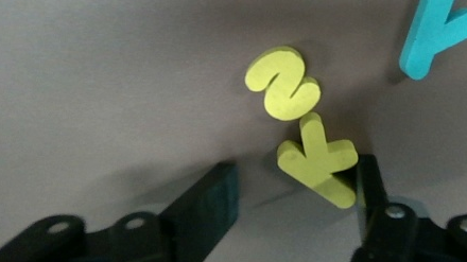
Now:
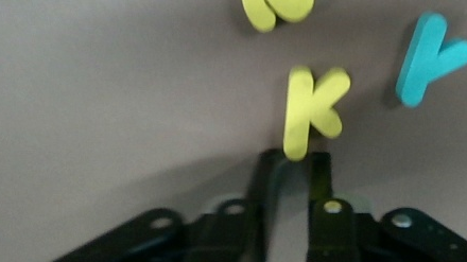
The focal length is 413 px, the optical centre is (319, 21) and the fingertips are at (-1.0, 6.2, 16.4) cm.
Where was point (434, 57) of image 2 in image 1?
[441, 27]
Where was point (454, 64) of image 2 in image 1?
[463, 34]
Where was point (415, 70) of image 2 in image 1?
[421, 41]
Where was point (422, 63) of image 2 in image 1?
[429, 33]
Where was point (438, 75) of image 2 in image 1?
[446, 46]
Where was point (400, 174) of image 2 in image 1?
[405, 155]
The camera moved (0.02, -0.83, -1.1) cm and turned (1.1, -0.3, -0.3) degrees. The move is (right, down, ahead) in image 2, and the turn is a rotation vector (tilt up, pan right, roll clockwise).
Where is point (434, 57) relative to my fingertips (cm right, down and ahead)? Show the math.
Match in image 1: (441, 27)
Lens distortion: small
With the camera's turn undone = (441, 27) rotated by (-1.1, 0.3, 0.3) degrees = (443, 36)
Shift in y = 36 - 57 = -21 px
Pixels from centre = 36 - 21 = 15 px
Depth = (focal length * move down - pixels from centre * move ahead) / shift = (413 * (-0.83) - 15 * (-1.1)) / (-21) = (-342.79 - (-16.5)) / (-21) = -326.29 / (-21) = 15.5 cm
Right of the camera = (x - centre x) * depth / focal length = (434 - 319) * 15.5 / 413 = 4.3 cm
Down from the camera = (y - centre y) * depth / focal length = (57 - 21) * 15.5 / 413 = 1.4 cm
Offset = (right, down, depth) - fingertips = (4.3, 1.4, 15.5) - (-1.0, 6.2, 16.4) = (5.3, -4.8, -0.9) cm
If I closed now, would that point be between the fingertips? no
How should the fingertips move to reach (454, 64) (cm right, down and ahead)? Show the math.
Match in image 1: (463, 34)
Lens distortion: small
With the camera's turn undone = (463, 34) rotated by (-1.1, 0.3, 0.3) degrees = (465, 43)
Shift in y = 43 - 64 = -21 px
Pixels from centre = 43 - 21 = 22 px
Depth = (focal length * move down - pixels from centre * move ahead) / shift = (413 * (-0.83) - 22 * (-1.1)) / (-21) = (-342.79 - (-24.2)) / (-21) = -318.59 / (-21) = 15.2 cm
Right of the camera = (x - centre x) * depth / focal length = (454 - 319) * 15.2 / 413 = 5.0 cm
Down from the camera = (y - centre y) * depth / focal length = (64 - 21) * 15.2 / 413 = 1.6 cm
Offset = (right, down, depth) - fingertips = (5.0, 1.6, 15.2) - (-1.0, 6.2, 16.4) = (6.0, -4.6, -1.2) cm
If I closed now, would that point be between the fingertips? no
